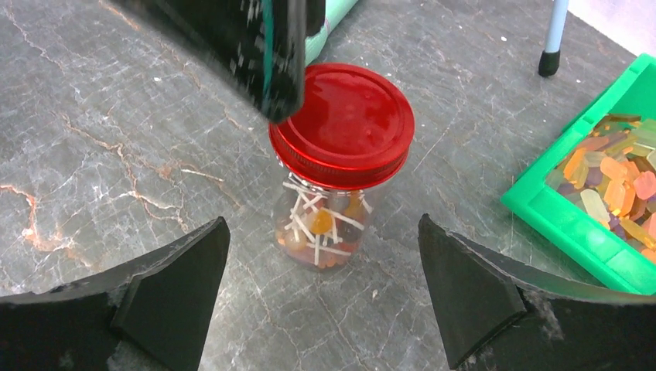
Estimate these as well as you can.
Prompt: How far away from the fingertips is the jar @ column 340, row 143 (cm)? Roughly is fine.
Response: 4 cm.

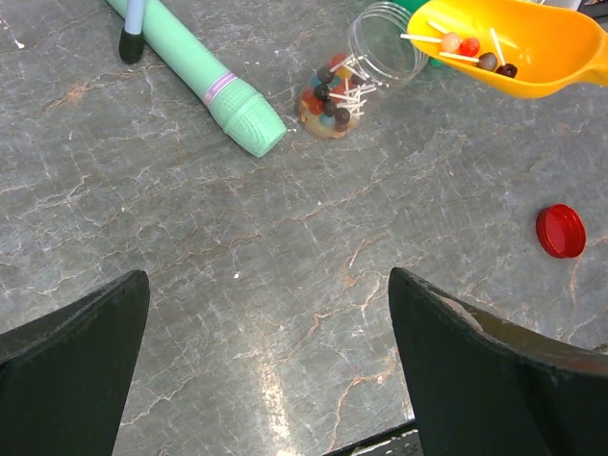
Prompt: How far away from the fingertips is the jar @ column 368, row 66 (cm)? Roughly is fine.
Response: 22 cm.

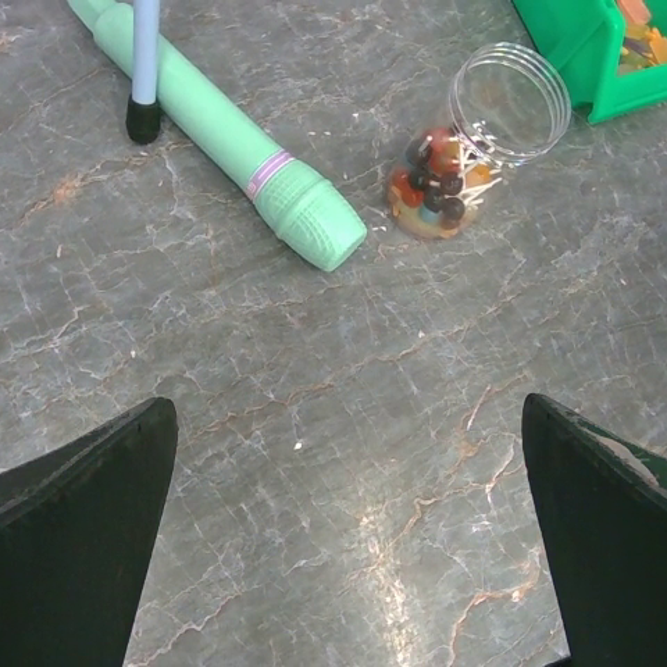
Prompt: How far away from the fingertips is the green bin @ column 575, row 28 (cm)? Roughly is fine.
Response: 39 cm.

